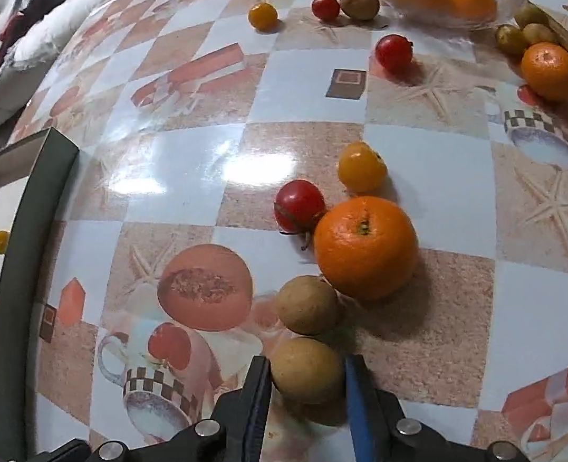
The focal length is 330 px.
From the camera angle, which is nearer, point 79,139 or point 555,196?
point 555,196

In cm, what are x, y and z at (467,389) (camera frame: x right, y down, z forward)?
(7.3, 6.1, 10.2)

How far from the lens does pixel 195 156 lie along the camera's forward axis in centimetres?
18.0

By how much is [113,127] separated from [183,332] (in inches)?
6.85

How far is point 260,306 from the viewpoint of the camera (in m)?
0.139

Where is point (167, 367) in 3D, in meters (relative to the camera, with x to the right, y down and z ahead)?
(-0.058, 0.064, 0.141)

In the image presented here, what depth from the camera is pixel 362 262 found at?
0.341 ft

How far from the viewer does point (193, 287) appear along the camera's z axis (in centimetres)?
15.1

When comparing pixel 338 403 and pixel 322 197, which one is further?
pixel 322 197

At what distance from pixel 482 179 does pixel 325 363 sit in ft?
0.360

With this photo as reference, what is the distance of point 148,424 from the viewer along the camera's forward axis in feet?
0.438

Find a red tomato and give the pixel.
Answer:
(299, 204)

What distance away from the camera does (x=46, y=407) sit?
157 mm

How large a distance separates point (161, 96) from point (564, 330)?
0.914 ft

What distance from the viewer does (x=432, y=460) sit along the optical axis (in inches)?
2.14

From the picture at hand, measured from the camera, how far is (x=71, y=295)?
0.176 m

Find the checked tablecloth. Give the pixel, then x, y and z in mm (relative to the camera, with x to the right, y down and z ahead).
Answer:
(314, 83), at (16, -87, 176)

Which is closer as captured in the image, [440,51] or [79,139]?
[440,51]

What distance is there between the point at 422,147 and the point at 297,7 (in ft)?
0.546

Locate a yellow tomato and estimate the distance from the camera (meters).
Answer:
(360,167), 0.130 meters
